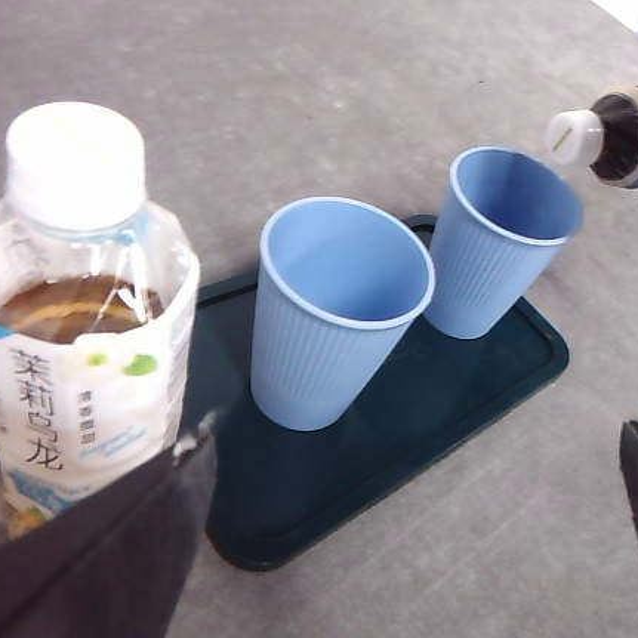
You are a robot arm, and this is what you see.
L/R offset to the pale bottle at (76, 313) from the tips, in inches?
Left: 3.6in.
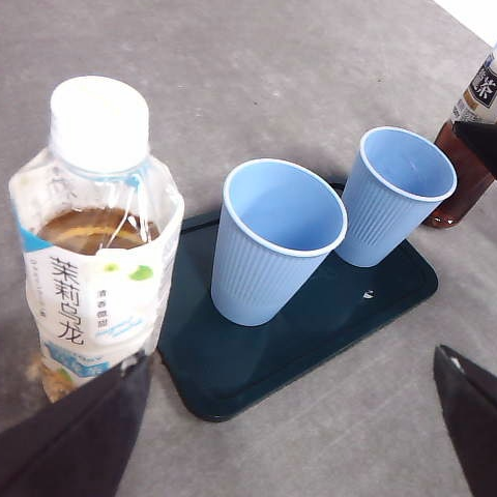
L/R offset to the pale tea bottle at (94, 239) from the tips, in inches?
Left: 2.8in.
